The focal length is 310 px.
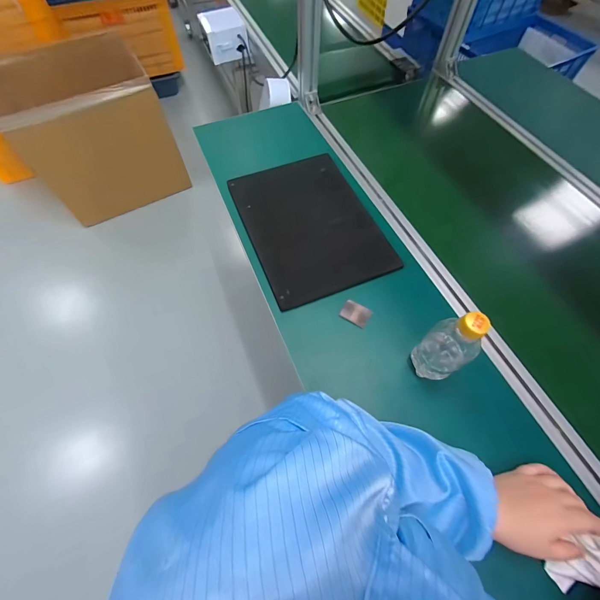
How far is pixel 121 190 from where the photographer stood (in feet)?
5.33

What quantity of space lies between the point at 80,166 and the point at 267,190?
1395 millimetres

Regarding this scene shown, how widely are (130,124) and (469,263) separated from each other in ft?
5.25

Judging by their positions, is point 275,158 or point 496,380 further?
point 275,158

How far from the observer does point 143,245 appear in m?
1.71

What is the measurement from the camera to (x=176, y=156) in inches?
63.82

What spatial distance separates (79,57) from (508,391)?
2268 mm

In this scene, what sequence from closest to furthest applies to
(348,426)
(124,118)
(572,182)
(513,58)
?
(348,426), (572,182), (513,58), (124,118)

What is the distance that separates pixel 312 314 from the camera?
53.8cm

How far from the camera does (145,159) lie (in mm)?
1576

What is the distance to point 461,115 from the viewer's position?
894 millimetres

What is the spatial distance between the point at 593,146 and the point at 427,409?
1168 mm

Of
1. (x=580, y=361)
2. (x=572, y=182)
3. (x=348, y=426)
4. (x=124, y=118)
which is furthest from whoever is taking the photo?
(x=124, y=118)

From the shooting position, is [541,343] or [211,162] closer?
[541,343]

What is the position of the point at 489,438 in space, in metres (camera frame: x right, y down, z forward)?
(0.273, 0.199, 0.442)

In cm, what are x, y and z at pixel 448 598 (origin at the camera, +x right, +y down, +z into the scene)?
(6.3, 12.6, 12.9)

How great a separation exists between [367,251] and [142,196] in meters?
1.56

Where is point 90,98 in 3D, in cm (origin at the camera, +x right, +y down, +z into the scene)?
(-92.0, -88.5, 134.5)

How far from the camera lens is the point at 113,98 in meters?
1.37

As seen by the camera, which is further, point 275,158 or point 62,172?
point 62,172

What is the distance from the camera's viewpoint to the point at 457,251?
29.67 inches

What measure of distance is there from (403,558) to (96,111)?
1.85 meters

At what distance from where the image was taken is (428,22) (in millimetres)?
2046
